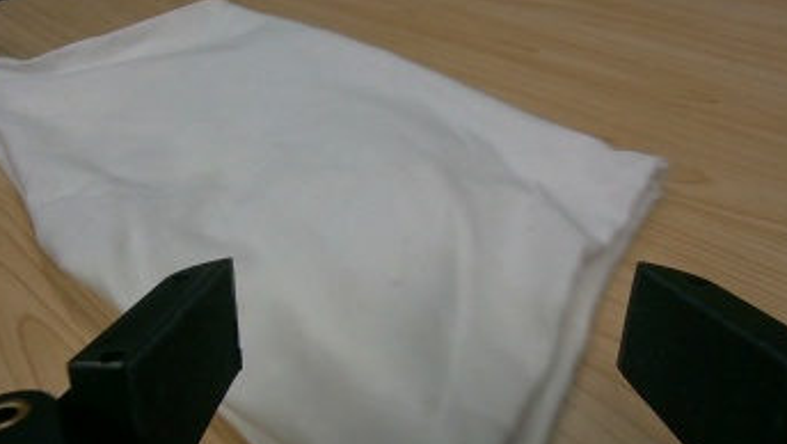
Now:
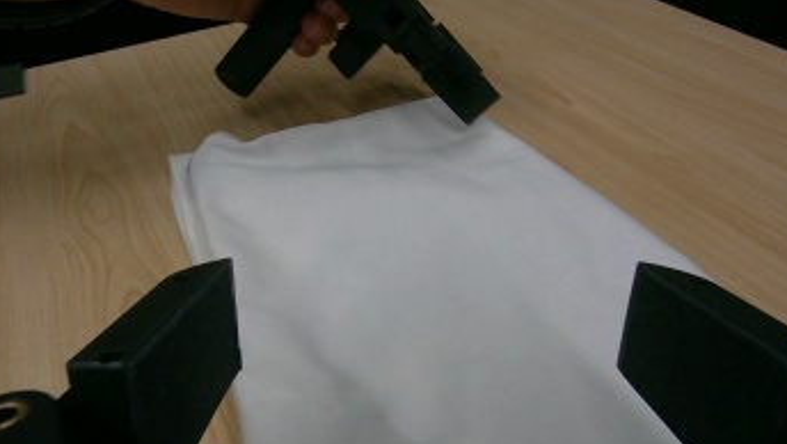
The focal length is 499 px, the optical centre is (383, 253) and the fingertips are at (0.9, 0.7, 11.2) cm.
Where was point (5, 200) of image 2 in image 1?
out of view
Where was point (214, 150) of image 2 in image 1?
out of view
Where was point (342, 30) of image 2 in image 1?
out of view
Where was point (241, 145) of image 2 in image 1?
[23, 62]
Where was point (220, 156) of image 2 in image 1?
[5, 75]
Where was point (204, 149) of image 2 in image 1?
out of view
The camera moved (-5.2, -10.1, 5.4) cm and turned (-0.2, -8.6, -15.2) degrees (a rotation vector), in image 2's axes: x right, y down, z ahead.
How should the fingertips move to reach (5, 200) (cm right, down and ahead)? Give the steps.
Same point in image 1: out of view, so can't triangulate
Estimated depth ≈ 25.7 cm
Right of the camera ≈ -19.7 cm
Down from the camera ≈ -2.8 cm
Offset = (right, down, depth) − fingertips = (-19.7, -2.8, 25.7) − (0.9, 0.7, 11.2) = (-20.6, -3.5, 14.5) cm
If I closed now, would that point be between the fingertips? no
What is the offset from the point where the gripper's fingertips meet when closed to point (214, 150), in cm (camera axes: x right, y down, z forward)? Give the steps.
Same point in image 1: out of view, so can't triangulate
Estimated depth ≈ 26.0 cm
Right of the camera = (x − centre x) × depth ÷ focal length = (214 − 383) × 26.0 ÷ 499 = -8.8 cm
Down from the camera = (y − centre y) × depth ÷ focal length = (150 − 253) × 26.0 ÷ 499 = -5.4 cm
Offset = (right, down, depth) − fingertips = (-8.8, -5.4, 26.0) − (0.9, 0.7, 11.2) = (-9.7, -6.1, 14.8) cm
If I closed now, would that point be between the fingertips? no
